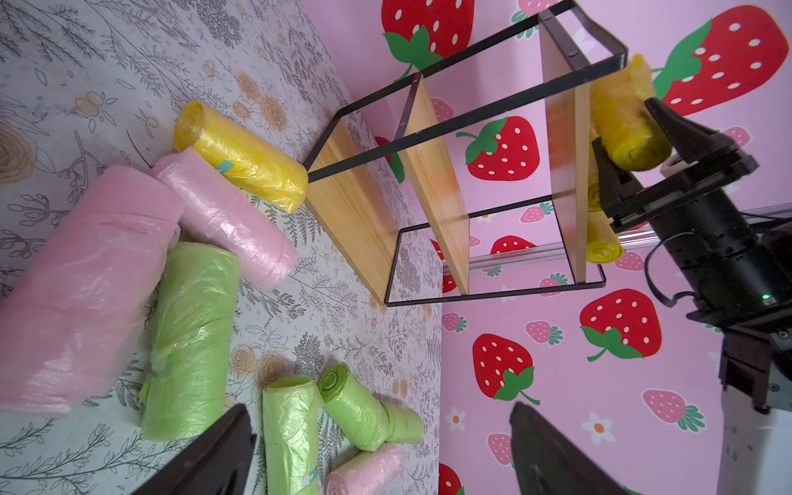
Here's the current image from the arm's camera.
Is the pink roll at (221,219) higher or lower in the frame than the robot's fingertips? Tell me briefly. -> In the frame, the pink roll at (221,219) appears higher than the robot's fingertips.
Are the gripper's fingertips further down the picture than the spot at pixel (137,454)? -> No.
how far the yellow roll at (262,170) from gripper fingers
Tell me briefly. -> approx 27.2 cm
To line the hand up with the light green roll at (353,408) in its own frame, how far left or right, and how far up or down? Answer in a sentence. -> The gripper should go 4.3 cm to the left and 23.7 cm down.
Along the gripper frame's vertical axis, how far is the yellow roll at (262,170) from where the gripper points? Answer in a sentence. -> The up/down move of the end effector in its own frame that lines it up with the yellow roll at (262,170) is 3.2 cm up.
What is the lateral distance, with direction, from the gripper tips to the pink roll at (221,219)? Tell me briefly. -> Looks like 14.6 cm to the left.
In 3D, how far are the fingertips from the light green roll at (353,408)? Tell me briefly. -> My estimate: 29.8 cm.
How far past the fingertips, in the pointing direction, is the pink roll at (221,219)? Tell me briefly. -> 17.1 cm in the pointing direction.
